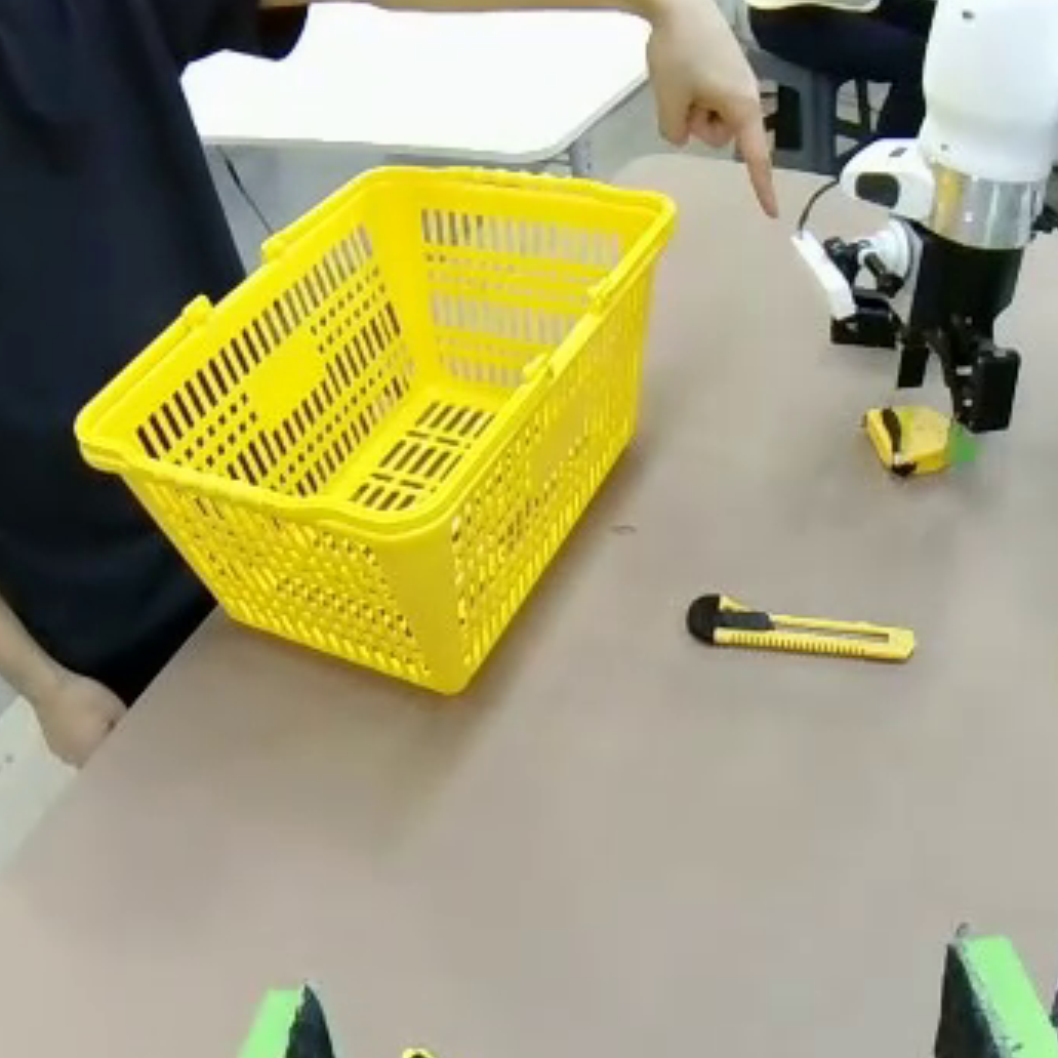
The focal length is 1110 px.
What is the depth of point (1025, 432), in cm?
81.0
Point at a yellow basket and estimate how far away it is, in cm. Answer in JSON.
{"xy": [367, 441], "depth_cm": 84.3}
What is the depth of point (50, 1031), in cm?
56.5
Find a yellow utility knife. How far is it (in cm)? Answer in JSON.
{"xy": [715, 619], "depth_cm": 70.2}
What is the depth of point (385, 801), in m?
0.649
